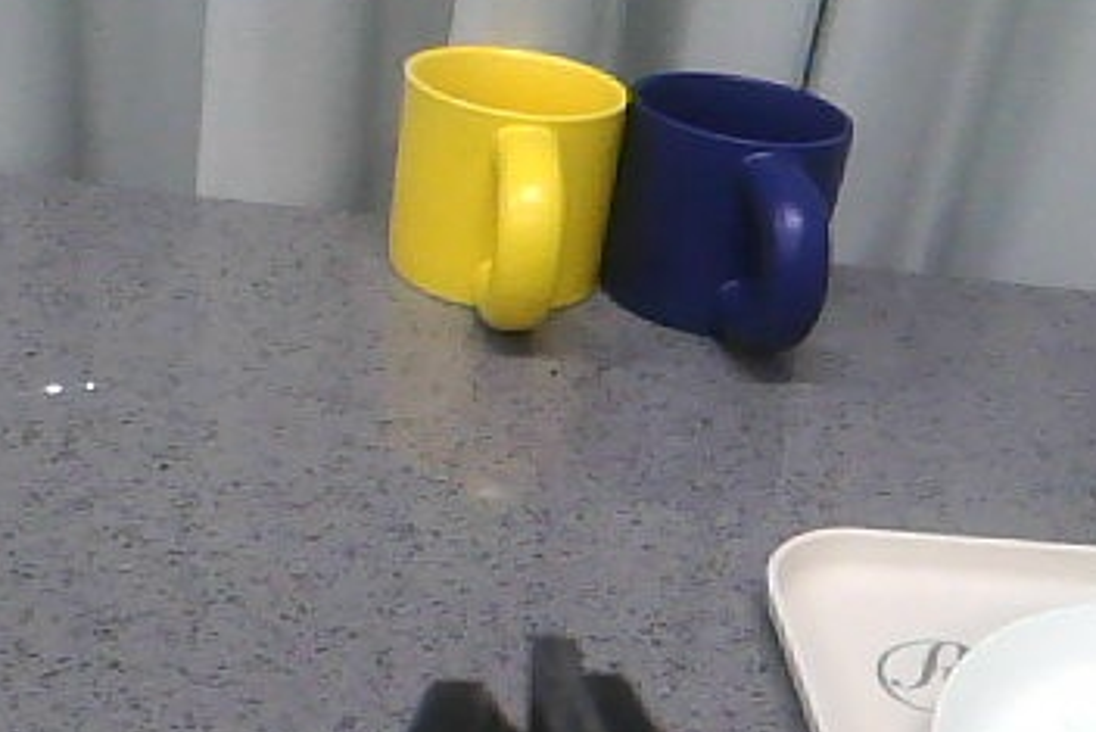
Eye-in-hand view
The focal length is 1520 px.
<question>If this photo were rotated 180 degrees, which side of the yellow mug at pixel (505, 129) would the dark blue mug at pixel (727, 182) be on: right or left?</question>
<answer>left</answer>
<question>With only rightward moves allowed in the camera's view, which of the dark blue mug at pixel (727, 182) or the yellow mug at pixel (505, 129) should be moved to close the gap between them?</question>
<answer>the yellow mug</answer>
